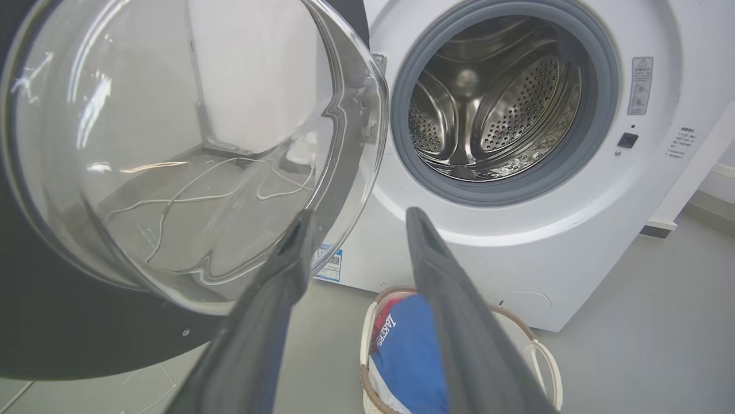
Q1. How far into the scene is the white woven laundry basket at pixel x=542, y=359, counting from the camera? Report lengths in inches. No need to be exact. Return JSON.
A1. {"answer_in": 18}

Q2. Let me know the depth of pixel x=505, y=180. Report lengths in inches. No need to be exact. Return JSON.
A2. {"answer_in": 21}

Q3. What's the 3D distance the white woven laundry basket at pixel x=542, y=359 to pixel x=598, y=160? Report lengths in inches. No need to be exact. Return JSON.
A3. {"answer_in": 14}

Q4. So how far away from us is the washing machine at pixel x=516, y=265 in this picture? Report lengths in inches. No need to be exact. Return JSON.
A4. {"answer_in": 23}

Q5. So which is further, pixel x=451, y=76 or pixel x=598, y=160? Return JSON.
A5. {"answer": "pixel x=451, y=76"}

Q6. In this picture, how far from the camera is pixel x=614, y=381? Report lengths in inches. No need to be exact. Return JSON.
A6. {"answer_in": 23}

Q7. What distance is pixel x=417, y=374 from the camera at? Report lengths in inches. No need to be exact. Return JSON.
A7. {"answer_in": 18}

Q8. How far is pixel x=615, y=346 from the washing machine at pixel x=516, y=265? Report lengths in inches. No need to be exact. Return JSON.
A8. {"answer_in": 16}

